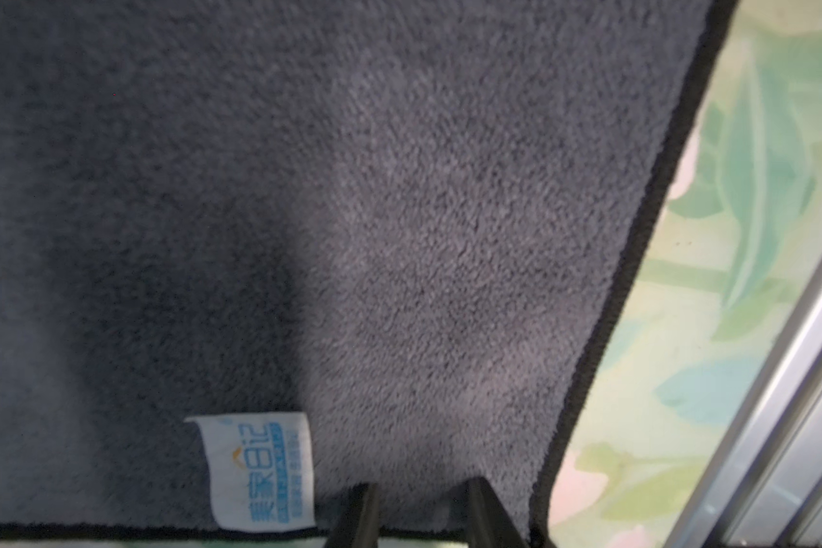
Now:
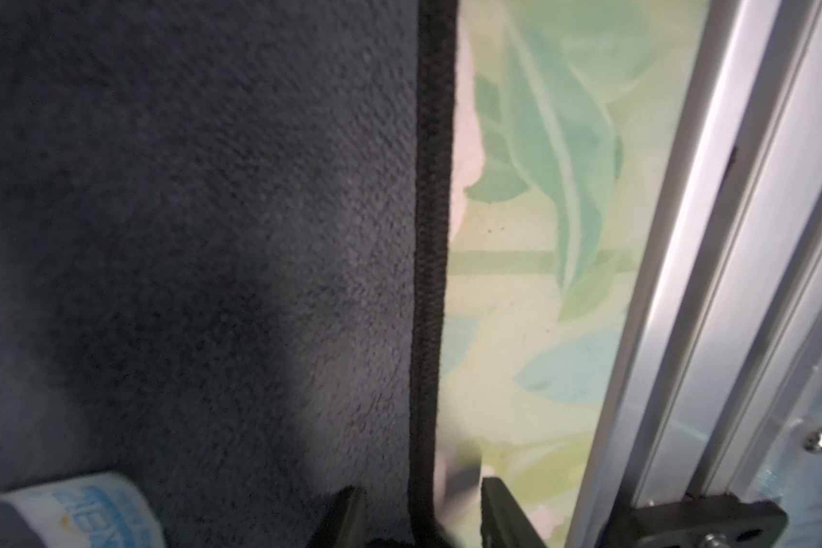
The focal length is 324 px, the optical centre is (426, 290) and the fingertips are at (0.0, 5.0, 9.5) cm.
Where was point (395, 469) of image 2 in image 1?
[533, 458]
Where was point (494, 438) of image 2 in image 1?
[618, 447]
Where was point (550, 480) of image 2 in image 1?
[655, 500]
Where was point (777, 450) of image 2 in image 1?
out of view
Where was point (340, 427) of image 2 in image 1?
[500, 407]
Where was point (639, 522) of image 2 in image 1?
out of view
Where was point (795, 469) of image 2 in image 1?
out of view
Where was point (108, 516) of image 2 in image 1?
[274, 456]
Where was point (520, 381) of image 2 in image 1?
[659, 393]
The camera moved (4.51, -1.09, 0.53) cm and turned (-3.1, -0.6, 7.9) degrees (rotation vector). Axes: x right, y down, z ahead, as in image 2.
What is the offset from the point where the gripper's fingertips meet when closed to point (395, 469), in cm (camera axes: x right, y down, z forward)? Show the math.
Same point in image 1: (533, 458)
Lens distortion: small
Without the rotation = (533, 458) rotated by (3.1, 0.6, -7.9) degrees = (555, 421)
Parallax in x = 555 − 395 = 160 px
Pixels from centre = 555 − 426 = 129 px
Depth = (focal length × move right − pixels from centre × move ahead) / parallax = (324 × 4.51 − 129 × 0.53) / 160 = (1461.24 − 68.37) / 160 = 1392.87 / 160 = 8.7 cm
Right of the camera ≈ -0.8 cm
Down from the camera ≈ 4.5 cm
Offset = (right, down, depth) − fingertips = (-0.8, 4.5, 8.7) − (0.0, 5.0, 9.5) = (-0.8, -0.5, -0.8) cm
Between the fingers? yes
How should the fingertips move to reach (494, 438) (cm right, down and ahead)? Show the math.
Same point in image 1: (618, 447)
Lens distortion: small
Without the rotation = (618, 447) rotated by (3.1, 0.6, -7.9) degrees = (637, 400)
Parallax in x = 637 − 494 = 143 px
Pixels from centre = 637 − 426 = 211 px
Depth = (focal length × move right − pixels from centre × move ahead) / parallax = (324 × 4.51 − 211 × 0.53) / 143 = (1461.24 − 111.83) / 143 = 1349.41 / 143 = 9.4 cm
Right of the camera ≈ 2.0 cm
Down from the camera ≈ 4.1 cm
Offset = (right, down, depth) − fingertips = (2.0, 4.1, 9.4) − (0.0, 5.0, 9.5) = (2.0, -0.9, -0.1) cm
Between the fingers? yes
